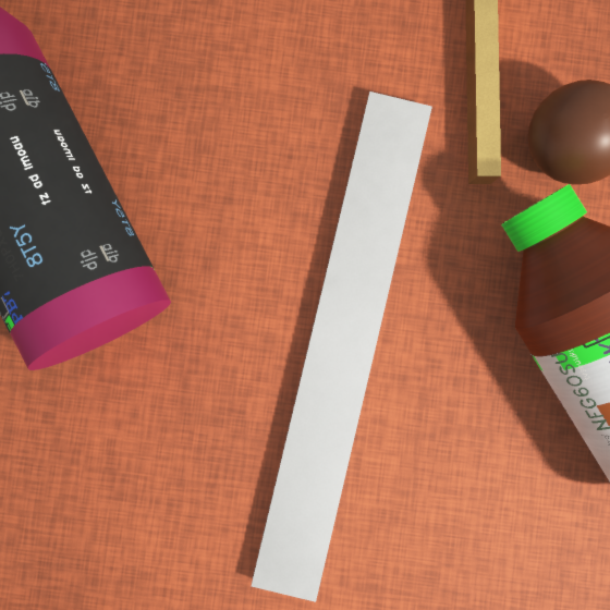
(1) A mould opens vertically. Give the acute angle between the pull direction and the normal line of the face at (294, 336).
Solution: 0°
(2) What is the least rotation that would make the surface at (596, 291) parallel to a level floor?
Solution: 40°
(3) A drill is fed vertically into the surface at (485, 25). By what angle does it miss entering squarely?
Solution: 0°
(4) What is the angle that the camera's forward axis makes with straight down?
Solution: 3°
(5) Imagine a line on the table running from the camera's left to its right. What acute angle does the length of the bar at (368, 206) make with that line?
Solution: 76°
